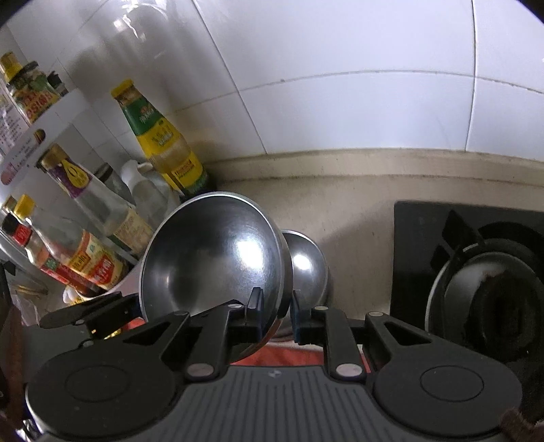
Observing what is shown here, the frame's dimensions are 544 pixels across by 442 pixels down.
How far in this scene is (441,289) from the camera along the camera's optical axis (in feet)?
0.752

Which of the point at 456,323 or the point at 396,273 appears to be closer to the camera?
the point at 456,323

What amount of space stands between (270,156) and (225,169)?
0.301 feet

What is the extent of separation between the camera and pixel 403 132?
0.298 meters

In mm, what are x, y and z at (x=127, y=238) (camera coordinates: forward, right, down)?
(319, -216, 4)

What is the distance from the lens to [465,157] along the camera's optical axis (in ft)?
0.911

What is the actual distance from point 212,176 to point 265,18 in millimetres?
303

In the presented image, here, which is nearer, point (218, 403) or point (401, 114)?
point (218, 403)

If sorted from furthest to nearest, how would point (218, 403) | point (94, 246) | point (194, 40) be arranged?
point (94, 246) > point (194, 40) > point (218, 403)

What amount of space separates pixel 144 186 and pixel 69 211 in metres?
0.170

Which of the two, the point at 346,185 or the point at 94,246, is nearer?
the point at 94,246

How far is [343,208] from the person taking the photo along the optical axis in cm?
34.8

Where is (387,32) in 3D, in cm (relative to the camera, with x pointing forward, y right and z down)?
(19.0, 12.0, -22.2)

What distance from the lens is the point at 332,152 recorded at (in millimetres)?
360

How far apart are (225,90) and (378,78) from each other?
8.20 inches

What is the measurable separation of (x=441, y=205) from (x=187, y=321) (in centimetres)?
33.5

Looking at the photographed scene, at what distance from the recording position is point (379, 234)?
0.307 meters

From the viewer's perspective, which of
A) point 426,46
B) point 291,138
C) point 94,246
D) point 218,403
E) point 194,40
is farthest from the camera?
point 291,138

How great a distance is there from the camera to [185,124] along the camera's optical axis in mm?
382

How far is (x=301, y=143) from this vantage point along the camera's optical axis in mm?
368

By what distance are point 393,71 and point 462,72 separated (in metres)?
0.091

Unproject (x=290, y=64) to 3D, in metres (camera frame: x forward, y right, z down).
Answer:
(0.262, 0.016, -0.211)

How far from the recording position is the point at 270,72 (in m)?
0.278
